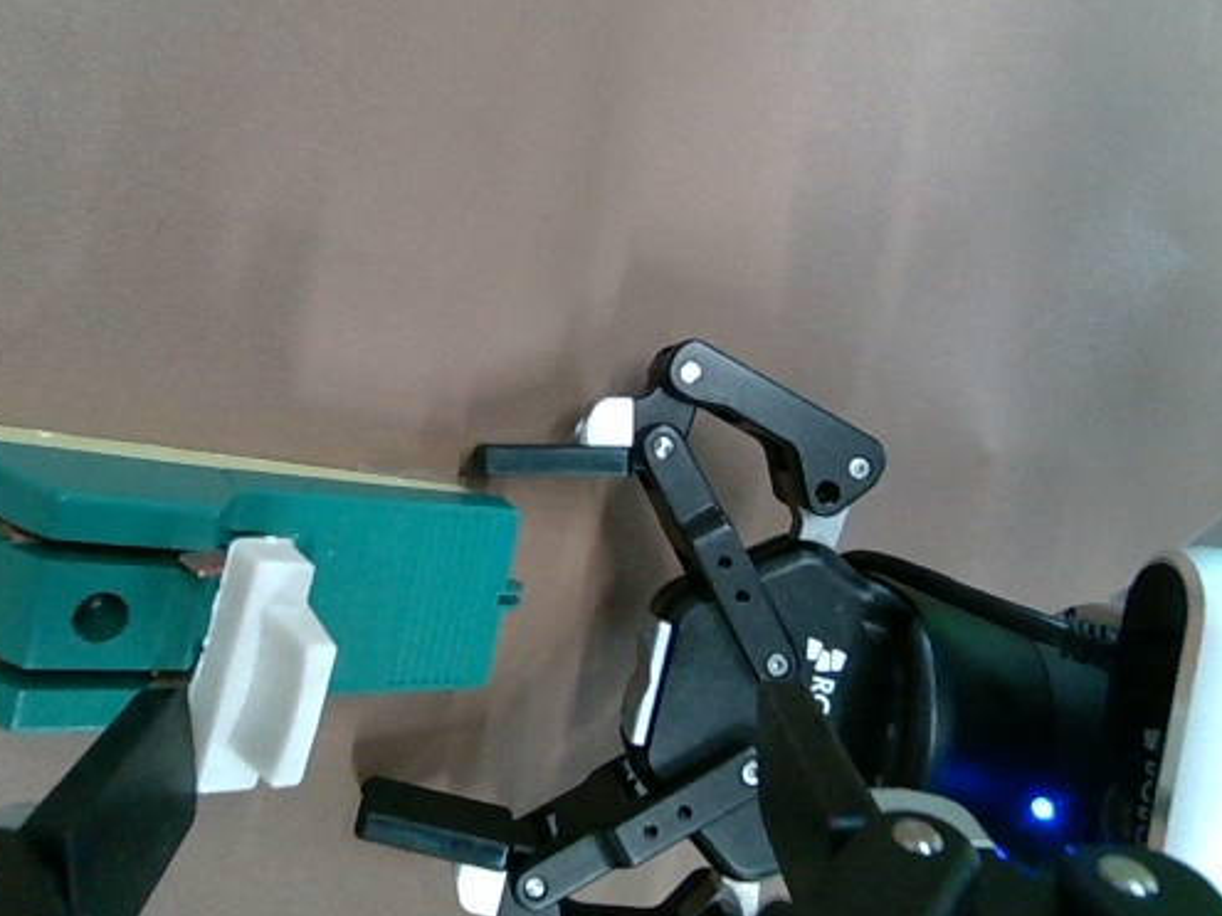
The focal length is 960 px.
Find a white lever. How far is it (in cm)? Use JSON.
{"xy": [265, 655], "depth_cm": 15.2}
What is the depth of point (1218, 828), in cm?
16.2
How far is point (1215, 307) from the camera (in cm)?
43.8
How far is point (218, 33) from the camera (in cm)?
20.4
